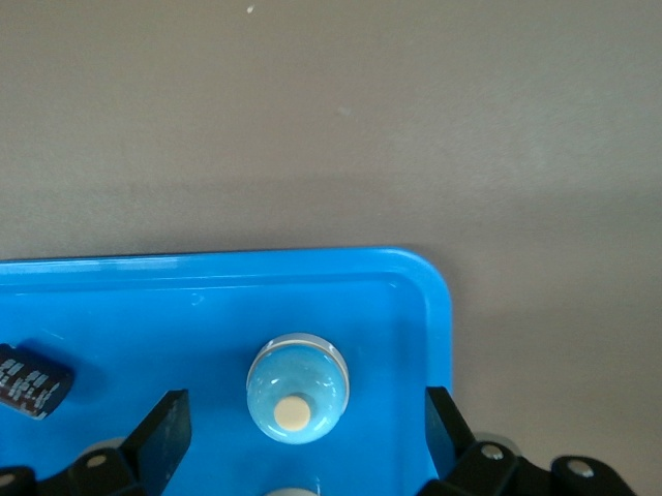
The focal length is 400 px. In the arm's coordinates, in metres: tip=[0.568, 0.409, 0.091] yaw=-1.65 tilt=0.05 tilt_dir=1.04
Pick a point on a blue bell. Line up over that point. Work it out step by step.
Blue bell: at (296, 389)
Going straight down, the gripper lands at: (321, 329)
Gap right in the image ≈ -0.012 m
Gap up in the image ≈ -0.023 m
Image right, in the arm's axes = (cos(yaw), sin(yaw)) = (cos(-1.65), sin(-1.65)) = (-0.079, -0.997)
Image up, in the arm's axes = (-sin(yaw), cos(yaw)) = (0.997, -0.079)
Move = gap right * image right + gap up * image up = -0.012 * (-0.079, -0.997) + (-0.023) * (0.997, -0.079) = (-0.022, 0.014) m
New position = tip + move = (0.568, 0.409) + (-0.022, 0.014) = (0.546, 0.423) m
Distance to move = sqrt((-0.022)^2 + 0.014^2) = 0.026 m
Lined up to begin with (within 0.02 m)? 0.026 >= 0.02, so no
